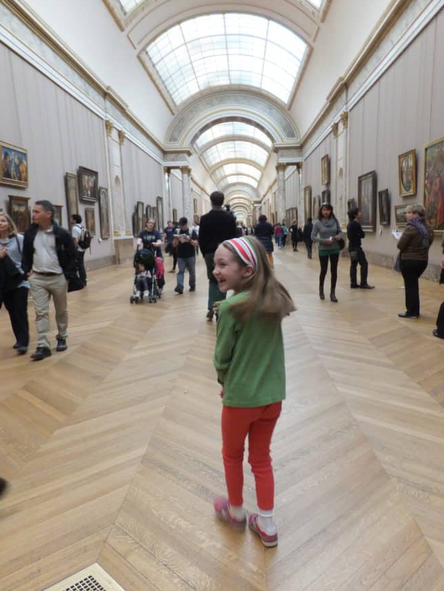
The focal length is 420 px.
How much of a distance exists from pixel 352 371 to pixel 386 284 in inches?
227

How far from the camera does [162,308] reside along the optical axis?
739 cm

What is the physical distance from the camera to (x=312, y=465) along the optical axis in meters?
2.47

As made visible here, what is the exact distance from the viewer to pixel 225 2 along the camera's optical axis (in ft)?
64.7

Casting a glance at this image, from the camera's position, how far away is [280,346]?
1859mm

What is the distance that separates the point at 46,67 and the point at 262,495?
499 inches

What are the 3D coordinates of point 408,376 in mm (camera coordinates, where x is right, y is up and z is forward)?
(1725, -747, 3809)

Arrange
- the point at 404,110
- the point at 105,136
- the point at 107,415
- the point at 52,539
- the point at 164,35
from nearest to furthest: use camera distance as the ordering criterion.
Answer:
the point at 52,539, the point at 107,415, the point at 404,110, the point at 105,136, the point at 164,35

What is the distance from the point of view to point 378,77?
40.5 ft

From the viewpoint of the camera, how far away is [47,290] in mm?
4847

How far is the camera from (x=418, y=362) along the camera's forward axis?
4.14 m

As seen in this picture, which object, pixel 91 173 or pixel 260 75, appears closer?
pixel 91 173

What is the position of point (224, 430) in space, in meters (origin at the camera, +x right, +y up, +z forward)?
(0.01, -0.62, 1.88)

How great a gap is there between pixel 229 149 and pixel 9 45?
1646 inches

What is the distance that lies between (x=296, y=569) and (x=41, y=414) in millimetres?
2347

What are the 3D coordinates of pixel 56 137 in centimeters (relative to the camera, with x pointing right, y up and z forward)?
(-465, 444, 1179)

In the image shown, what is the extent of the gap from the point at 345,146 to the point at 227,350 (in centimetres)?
1649

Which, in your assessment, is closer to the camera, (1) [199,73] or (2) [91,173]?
(2) [91,173]

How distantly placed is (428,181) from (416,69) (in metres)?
2.91

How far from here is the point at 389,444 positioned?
2.67 m

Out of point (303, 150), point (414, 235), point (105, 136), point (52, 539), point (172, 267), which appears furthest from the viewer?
point (303, 150)

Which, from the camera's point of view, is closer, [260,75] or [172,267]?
[172,267]

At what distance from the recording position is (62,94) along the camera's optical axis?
12.3 meters
